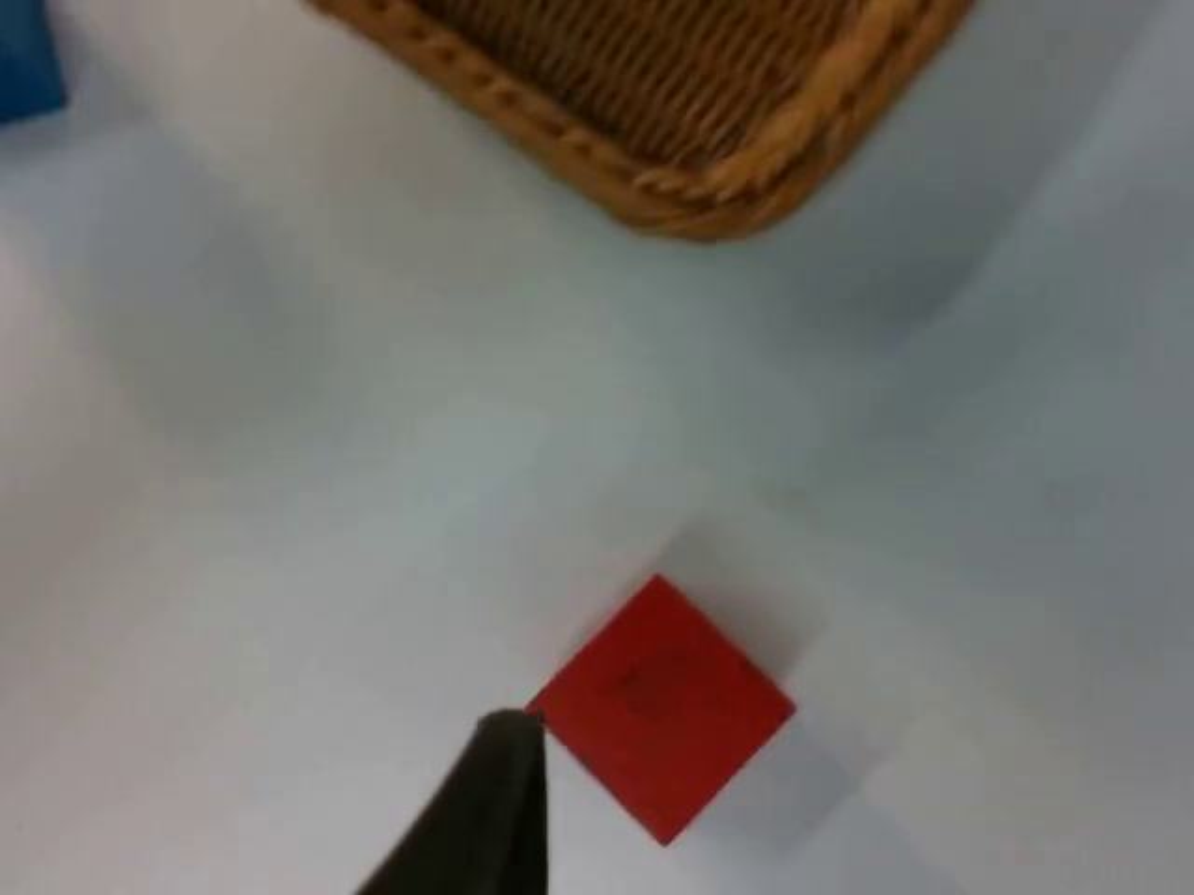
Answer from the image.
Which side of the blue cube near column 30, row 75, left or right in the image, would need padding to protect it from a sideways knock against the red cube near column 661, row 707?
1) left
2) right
2

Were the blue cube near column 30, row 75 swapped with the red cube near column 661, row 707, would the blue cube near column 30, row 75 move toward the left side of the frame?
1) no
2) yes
1

